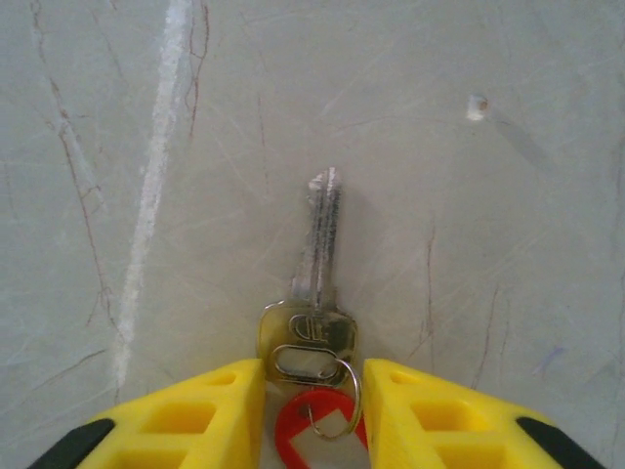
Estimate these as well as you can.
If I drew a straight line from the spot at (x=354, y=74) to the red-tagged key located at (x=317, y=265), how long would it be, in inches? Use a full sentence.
The straight-line distance between the spot at (x=354, y=74) and the red-tagged key located at (x=317, y=265) is 1.9 in.
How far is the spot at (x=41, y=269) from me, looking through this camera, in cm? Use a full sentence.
The spot at (x=41, y=269) sits 9.3 cm from the camera.
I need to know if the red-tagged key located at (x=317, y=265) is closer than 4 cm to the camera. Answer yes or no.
No
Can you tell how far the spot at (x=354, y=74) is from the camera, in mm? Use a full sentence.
Relative to the camera, the spot at (x=354, y=74) sits at a depth of 93 mm.
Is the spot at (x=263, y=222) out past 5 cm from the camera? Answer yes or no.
Yes
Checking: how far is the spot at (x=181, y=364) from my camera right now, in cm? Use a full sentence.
The z-distance from the camera to the spot at (x=181, y=364) is 9.5 cm.
